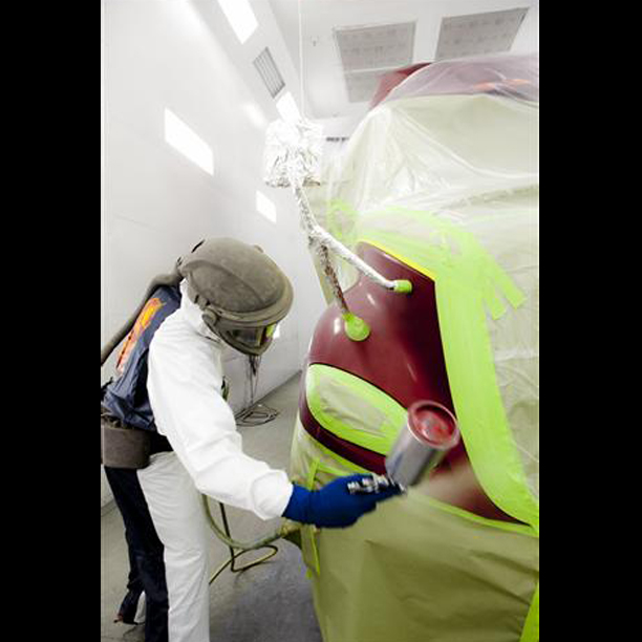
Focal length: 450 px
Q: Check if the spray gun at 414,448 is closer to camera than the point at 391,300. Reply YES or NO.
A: YES
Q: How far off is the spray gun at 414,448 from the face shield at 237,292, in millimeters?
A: Somewhere around 641 millimeters.
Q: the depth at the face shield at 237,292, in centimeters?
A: The face shield at 237,292 sits about 125.5 centimeters away.
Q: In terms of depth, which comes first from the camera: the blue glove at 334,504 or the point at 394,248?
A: The blue glove at 334,504, by the look of it.
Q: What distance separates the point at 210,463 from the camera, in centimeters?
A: Looks like 105.1 centimeters.
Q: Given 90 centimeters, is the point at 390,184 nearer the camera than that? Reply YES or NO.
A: NO
